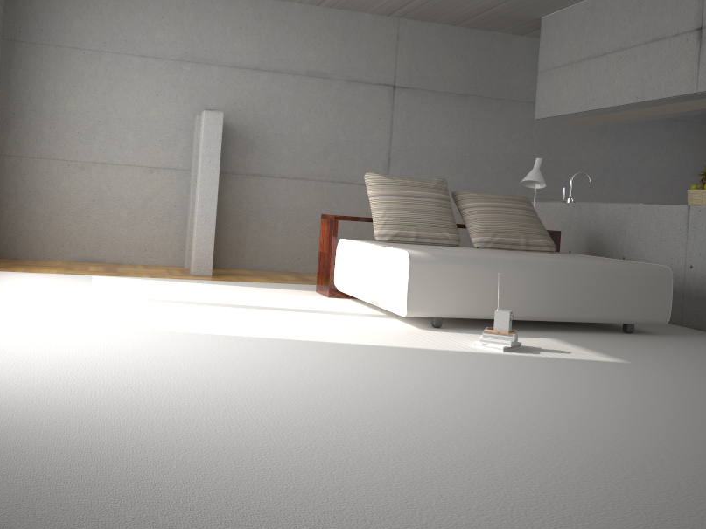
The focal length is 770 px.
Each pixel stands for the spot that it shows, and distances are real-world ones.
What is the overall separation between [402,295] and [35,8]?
5438 mm

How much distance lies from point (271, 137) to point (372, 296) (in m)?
3.67

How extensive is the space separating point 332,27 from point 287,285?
337cm

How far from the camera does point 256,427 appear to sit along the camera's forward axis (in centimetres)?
270

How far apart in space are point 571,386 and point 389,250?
6.57 feet

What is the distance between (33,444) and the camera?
7.60 feet

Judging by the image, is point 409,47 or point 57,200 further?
point 409,47

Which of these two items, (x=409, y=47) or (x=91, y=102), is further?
(x=409, y=47)

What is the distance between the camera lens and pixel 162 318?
487cm

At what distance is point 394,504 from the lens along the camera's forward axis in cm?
211

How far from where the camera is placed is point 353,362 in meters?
3.97

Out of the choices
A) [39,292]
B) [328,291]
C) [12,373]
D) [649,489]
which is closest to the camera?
[649,489]

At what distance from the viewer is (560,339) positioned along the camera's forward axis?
17.5 ft

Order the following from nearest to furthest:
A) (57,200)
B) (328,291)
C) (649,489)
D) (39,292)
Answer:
(649,489) < (39,292) < (328,291) < (57,200)

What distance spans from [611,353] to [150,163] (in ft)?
18.0

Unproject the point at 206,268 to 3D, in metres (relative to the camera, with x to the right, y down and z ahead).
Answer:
(-1.48, 0.04, 7.81)

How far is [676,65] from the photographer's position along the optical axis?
678 centimetres

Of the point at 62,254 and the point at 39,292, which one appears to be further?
the point at 62,254

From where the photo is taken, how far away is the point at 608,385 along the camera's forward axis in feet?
12.9

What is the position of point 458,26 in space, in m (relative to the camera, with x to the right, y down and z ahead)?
(1.32, -2.95, 9.48)

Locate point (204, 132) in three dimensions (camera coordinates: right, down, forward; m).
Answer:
(-1.50, -1.33, 7.67)

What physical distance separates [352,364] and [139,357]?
3.41 feet

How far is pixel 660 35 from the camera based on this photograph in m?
6.97
